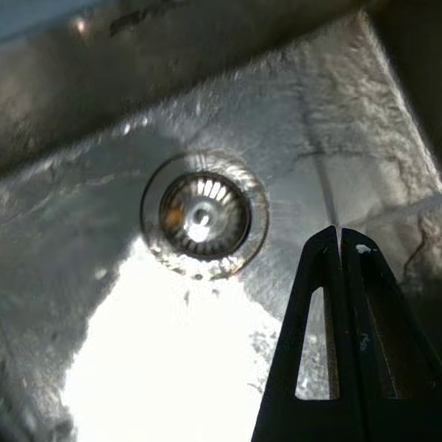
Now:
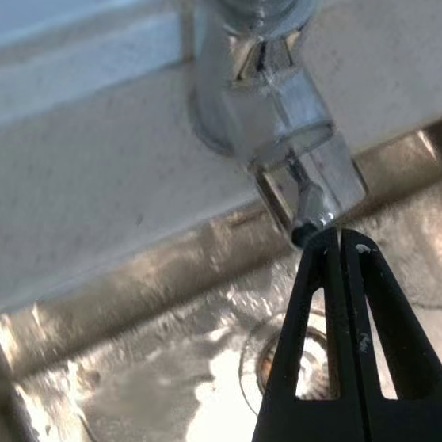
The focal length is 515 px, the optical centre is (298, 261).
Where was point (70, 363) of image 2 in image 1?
out of view
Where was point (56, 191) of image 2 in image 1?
out of view
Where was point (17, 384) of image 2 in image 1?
out of view
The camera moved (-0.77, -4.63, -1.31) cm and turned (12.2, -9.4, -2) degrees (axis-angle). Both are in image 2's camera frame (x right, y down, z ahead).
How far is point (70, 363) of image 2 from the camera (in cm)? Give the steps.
In image 1: out of view, so can't triangulate
Depth by eye ≈ 45.1 cm
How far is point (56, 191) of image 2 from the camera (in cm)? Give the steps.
In image 1: out of view, so can't triangulate
Depth by eye ≈ 28.1 cm
